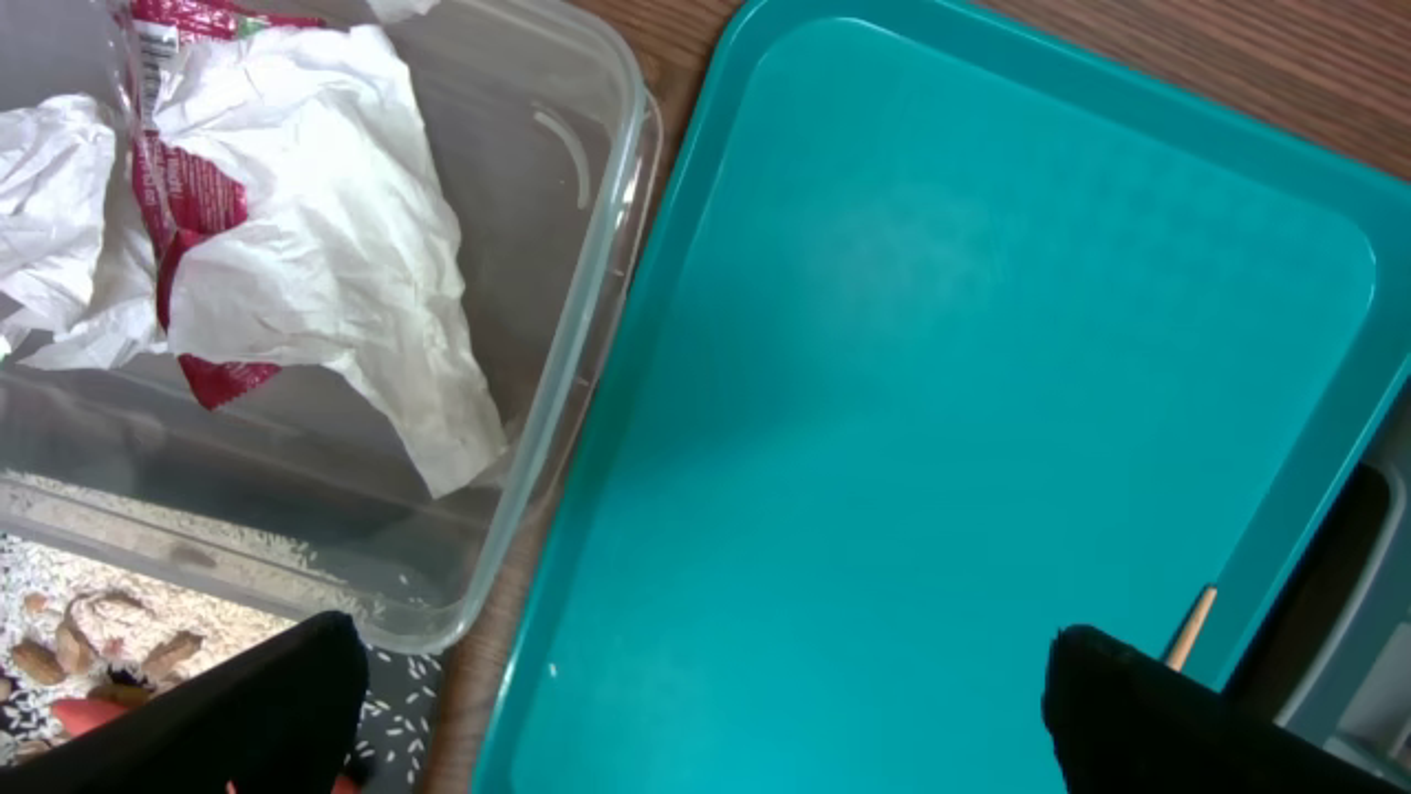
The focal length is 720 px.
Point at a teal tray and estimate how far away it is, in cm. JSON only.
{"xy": [1002, 382], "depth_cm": 30.0}
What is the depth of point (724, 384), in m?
0.299
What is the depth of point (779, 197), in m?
0.283
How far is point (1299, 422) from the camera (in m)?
0.303
